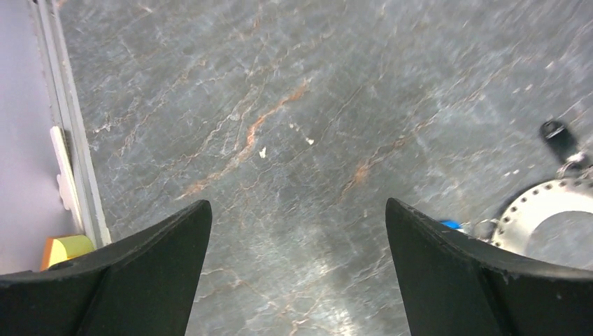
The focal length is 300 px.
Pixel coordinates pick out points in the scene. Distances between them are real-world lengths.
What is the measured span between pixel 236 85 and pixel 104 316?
26.9cm

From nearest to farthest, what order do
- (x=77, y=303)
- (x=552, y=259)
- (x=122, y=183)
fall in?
(x=77, y=303) < (x=552, y=259) < (x=122, y=183)

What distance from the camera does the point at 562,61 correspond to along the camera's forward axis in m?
0.27

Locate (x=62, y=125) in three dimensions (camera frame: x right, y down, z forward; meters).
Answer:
(-0.279, -0.051, 0.350)

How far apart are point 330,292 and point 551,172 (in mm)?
220

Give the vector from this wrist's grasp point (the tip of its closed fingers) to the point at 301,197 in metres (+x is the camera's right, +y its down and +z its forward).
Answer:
(0.002, 0.009, 0.139)

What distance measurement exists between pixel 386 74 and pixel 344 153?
8.6 cm

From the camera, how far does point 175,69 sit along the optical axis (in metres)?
0.32

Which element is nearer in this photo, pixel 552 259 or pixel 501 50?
pixel 552 259

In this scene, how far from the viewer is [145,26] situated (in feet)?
1.08

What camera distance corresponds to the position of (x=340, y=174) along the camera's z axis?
0.934ft

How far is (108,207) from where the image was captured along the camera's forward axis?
1.036 ft

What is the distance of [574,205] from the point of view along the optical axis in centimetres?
25.4

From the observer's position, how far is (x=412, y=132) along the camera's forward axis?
0.916 ft

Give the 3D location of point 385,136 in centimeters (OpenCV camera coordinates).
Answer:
(7.9, -3.1, 28.2)

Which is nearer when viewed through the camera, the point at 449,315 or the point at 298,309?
the point at 449,315

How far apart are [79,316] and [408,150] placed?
10.41 inches

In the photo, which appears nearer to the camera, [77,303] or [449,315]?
[77,303]

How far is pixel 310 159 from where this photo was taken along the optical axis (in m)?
0.29

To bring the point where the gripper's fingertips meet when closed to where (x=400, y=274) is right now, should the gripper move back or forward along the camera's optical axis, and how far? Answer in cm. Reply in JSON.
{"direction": "back", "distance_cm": 1.9}

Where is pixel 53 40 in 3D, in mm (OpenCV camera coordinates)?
(-291, -150, 352)

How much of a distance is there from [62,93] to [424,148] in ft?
1.32

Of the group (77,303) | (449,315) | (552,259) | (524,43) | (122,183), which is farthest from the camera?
(122,183)

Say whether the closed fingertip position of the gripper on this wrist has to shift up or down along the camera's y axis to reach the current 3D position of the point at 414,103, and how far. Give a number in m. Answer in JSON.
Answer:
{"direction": "up", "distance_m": 0.080}

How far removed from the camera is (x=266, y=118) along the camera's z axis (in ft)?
0.99

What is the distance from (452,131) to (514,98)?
2.43 inches

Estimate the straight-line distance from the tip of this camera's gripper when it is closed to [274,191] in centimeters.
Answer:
14.5
